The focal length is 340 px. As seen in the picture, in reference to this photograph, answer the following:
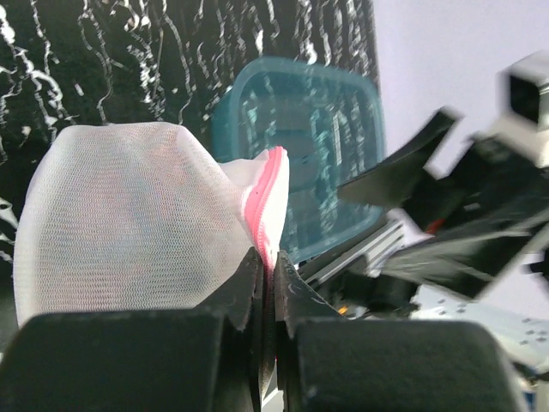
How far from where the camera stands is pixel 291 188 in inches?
21.10

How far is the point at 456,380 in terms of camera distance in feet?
0.10

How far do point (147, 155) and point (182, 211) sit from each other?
42mm

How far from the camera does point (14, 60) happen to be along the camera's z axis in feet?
0.89

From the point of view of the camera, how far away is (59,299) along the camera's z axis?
153 mm

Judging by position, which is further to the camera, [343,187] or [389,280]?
[389,280]

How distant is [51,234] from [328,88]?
1.769 ft

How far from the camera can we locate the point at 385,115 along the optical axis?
80.8 centimetres

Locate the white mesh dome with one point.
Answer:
(128, 233)

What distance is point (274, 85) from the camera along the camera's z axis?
1.639ft

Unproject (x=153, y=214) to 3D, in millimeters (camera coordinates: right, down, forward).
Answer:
(-64, 3, 175)

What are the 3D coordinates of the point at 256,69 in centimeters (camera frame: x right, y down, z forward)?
(-2.1, -15.3, 36.5)

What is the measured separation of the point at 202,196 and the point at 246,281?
3.51 inches

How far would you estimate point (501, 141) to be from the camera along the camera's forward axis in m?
0.26

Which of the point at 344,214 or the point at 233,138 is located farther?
the point at 344,214

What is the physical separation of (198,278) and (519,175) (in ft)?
0.75

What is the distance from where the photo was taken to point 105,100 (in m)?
0.32

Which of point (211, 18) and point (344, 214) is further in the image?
point (344, 214)
